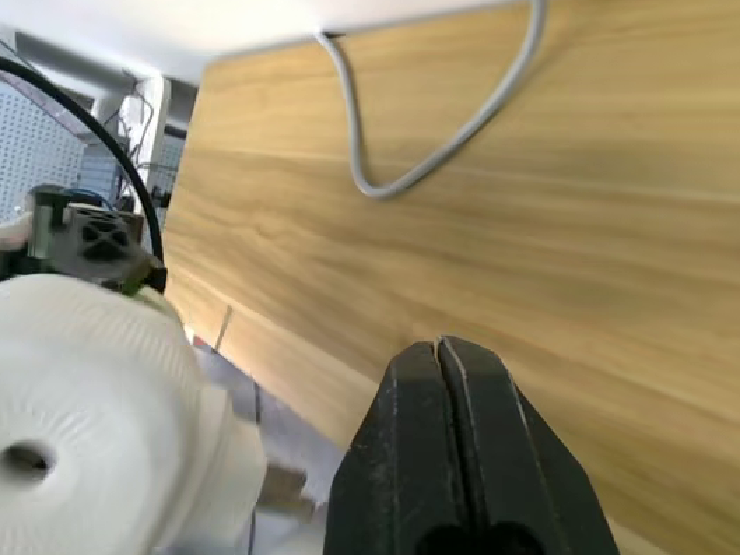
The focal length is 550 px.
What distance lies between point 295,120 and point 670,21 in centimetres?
31.4

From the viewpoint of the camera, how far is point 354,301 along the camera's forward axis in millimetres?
376

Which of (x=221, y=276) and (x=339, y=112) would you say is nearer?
(x=339, y=112)

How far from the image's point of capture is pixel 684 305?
0.213 metres

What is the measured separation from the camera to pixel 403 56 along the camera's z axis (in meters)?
0.381

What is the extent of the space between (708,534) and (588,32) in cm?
23.2

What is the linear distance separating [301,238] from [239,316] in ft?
0.357

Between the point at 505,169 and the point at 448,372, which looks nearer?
the point at 448,372

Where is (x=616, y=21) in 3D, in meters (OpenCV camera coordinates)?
(0.119, -0.123, 0.260)

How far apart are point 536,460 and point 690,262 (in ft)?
0.625

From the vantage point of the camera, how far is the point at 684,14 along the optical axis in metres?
0.236

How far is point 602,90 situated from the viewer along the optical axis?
0.259 metres

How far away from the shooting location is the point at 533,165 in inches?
11.06

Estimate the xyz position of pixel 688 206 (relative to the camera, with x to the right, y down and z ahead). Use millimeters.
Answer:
(132, -29, 219)

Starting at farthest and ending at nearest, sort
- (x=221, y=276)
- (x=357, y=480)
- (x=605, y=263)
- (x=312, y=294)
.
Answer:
(x=221, y=276) → (x=312, y=294) → (x=605, y=263) → (x=357, y=480)

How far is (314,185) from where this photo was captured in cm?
44.2

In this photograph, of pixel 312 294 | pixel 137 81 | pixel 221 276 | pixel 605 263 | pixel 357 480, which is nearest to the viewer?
pixel 357 480

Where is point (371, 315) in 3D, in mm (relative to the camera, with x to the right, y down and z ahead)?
(1, 26, 360)

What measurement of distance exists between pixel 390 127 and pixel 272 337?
19.4 cm

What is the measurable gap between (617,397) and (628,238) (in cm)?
7.0

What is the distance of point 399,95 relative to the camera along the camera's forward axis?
0.378m

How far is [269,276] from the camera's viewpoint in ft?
1.547
